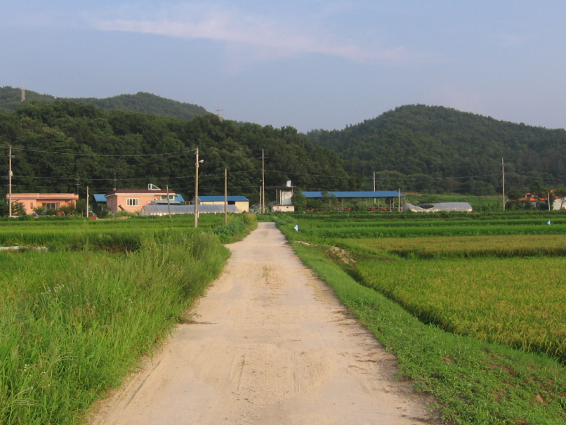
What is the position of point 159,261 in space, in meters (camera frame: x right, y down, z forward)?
(-2.66, 1.06, 10.36)

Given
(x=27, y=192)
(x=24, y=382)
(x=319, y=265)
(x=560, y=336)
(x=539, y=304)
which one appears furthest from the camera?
(x=27, y=192)

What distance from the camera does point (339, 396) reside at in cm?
540

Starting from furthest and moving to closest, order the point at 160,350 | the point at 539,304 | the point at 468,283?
the point at 468,283, the point at 539,304, the point at 160,350

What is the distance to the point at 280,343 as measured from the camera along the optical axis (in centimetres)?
770

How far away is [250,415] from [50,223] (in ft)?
137

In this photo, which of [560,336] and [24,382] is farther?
[560,336]

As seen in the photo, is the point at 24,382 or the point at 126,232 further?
the point at 126,232

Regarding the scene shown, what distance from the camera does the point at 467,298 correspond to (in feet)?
38.5

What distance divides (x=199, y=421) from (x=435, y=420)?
224 cm

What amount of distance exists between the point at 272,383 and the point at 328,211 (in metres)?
63.2

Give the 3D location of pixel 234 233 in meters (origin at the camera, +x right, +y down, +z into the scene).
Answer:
(-3.11, 1.35, 31.18)

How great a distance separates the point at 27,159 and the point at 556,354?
77576 mm

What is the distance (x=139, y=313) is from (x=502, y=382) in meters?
4.75

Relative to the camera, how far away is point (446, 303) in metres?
11.0

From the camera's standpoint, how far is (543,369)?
21.6 feet

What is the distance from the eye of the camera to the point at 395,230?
37750 mm

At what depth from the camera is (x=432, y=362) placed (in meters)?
6.45

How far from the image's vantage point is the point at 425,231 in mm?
37412

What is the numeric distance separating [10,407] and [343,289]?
9374 mm

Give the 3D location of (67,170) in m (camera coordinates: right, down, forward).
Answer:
(-33.77, -6.57, 74.09)

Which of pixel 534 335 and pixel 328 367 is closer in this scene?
pixel 328 367

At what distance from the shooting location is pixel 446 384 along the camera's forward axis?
5.69 meters
